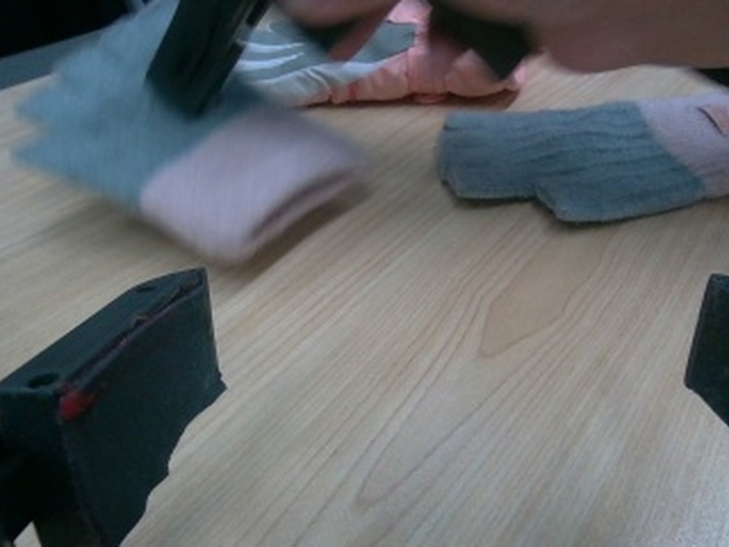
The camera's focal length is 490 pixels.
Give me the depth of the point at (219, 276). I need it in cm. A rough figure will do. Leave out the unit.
20
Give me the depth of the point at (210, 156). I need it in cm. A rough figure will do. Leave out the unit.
21
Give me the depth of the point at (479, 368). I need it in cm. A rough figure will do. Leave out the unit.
15
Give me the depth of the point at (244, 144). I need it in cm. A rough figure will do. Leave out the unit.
21
